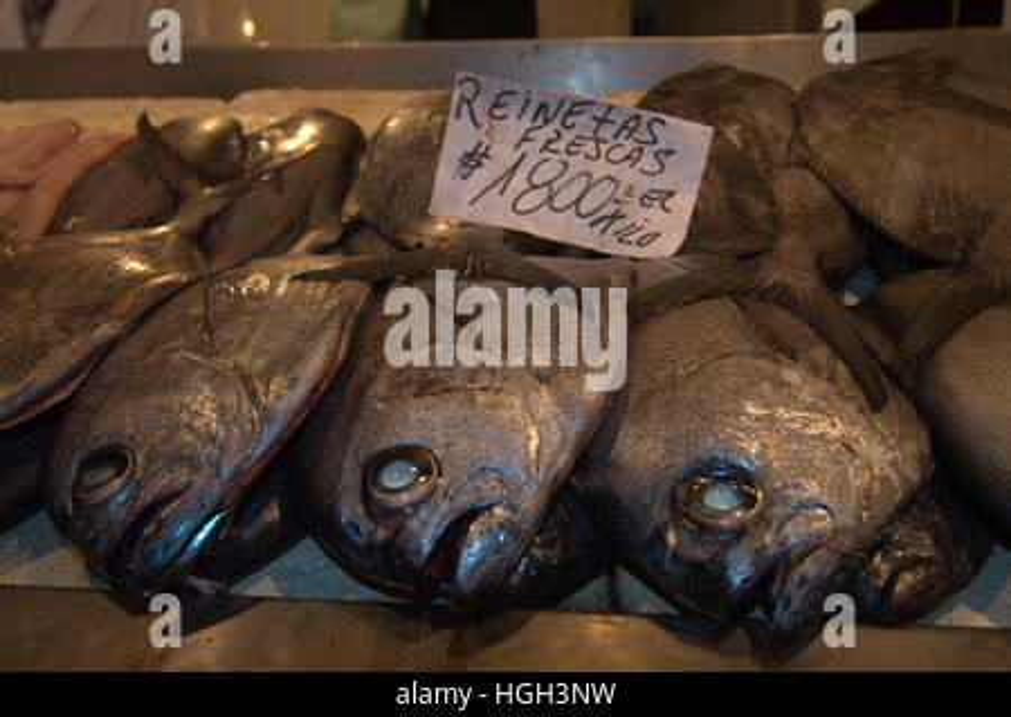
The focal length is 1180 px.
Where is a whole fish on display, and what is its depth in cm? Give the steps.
Pixel: (744, 464)
Edge pixels: (636, 279), (843, 585)
Apparent size = √((843 - 636)² + (585 - 279)²) = 369 px
Real size ≈ 21.0 cm
Depth = focal length × real size / apparent size = 1180 × 21.0 / 369 = 67.2 cm
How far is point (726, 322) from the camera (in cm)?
74.4
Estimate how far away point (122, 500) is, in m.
0.660
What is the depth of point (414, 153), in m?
0.958
